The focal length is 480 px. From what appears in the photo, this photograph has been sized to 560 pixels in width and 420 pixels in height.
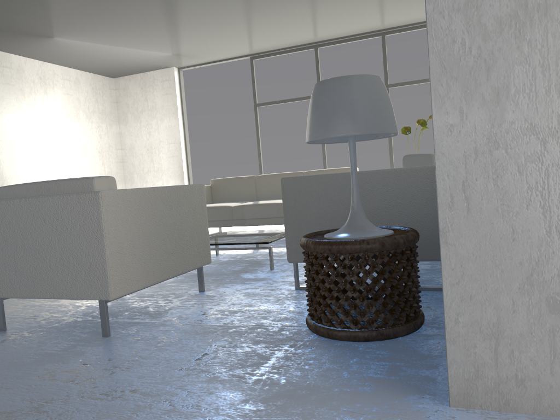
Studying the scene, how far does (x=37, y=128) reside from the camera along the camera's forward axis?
664 centimetres

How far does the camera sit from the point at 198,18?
5.55m

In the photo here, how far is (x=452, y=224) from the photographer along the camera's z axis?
1.13 m

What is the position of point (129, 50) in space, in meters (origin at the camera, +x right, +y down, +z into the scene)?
(-2.04, -2.17, 6.58)

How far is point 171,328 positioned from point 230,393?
0.74 metres

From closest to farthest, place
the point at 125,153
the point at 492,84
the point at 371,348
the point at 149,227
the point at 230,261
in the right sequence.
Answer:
1. the point at 492,84
2. the point at 371,348
3. the point at 149,227
4. the point at 230,261
5. the point at 125,153

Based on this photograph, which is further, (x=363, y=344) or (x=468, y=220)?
(x=363, y=344)

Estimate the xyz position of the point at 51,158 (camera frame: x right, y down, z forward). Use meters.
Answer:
(-3.22, -0.72, 6.83)

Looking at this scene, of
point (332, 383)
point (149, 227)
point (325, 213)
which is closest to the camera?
point (332, 383)

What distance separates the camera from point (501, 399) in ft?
3.70

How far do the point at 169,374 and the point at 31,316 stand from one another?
128cm

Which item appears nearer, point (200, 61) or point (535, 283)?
point (535, 283)

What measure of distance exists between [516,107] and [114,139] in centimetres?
778

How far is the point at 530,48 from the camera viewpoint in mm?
1044

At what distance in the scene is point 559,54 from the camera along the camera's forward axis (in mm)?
1025

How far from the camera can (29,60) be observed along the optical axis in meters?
6.58

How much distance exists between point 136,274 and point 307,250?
2.56 feet

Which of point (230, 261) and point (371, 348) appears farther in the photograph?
point (230, 261)

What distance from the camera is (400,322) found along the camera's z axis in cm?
170

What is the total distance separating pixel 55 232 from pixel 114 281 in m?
0.33

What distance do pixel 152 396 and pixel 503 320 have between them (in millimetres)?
949

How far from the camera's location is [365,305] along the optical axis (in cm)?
167

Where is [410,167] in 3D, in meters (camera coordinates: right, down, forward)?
(0.60, -0.19, 2.23)
